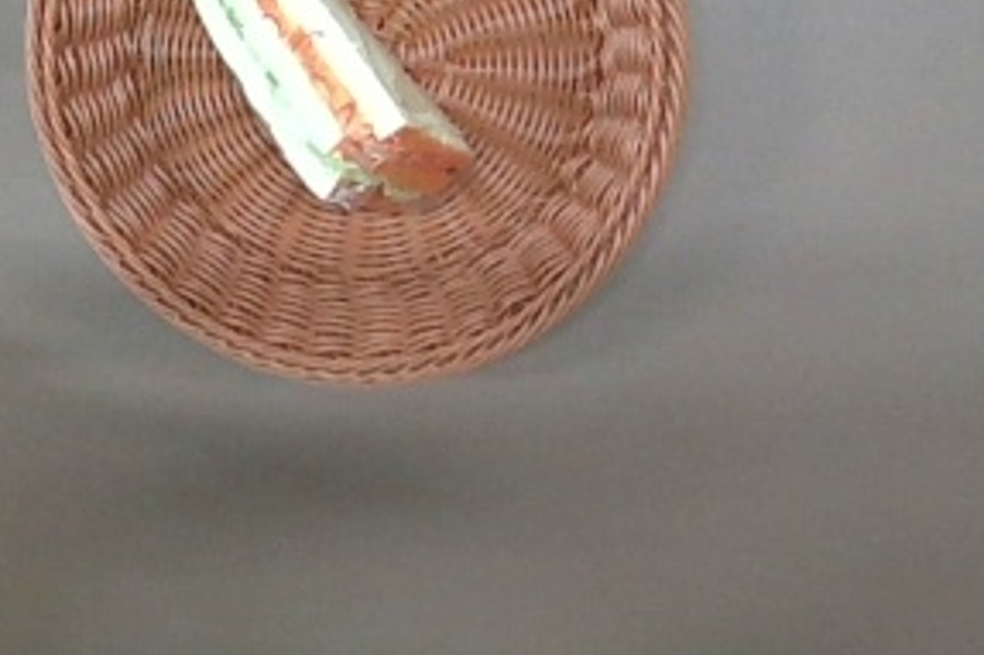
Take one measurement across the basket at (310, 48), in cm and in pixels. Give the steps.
Real size ~ 28.8 cm
Opposite edges: (29, 48), (684, 48)
Size in the image = 684 - 29 = 655 px
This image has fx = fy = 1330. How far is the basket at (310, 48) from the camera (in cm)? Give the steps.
Distance from the camera = focal length * real size / size in the image = 1330 * 28.8 / 655 = 58.5 cm
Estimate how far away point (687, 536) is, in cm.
70.2
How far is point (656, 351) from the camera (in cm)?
67.5
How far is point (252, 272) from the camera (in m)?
0.645
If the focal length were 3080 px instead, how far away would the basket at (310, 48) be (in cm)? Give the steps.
Distance from the camera = focal length * real size / size in the image = 3080 * 28.8 / 655 = 135.4 cm
